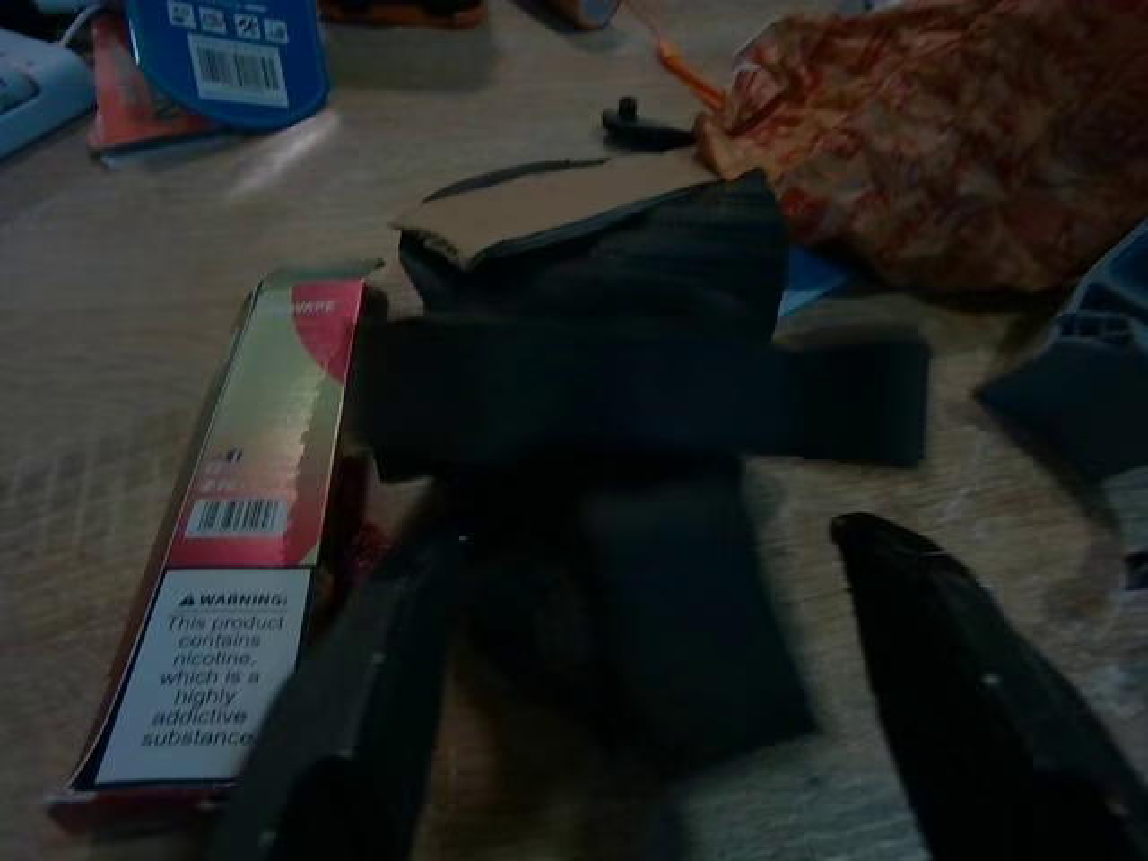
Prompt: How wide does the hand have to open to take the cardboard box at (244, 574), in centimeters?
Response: Around 3.7 cm

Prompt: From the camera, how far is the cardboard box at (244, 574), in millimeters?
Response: Around 136 mm

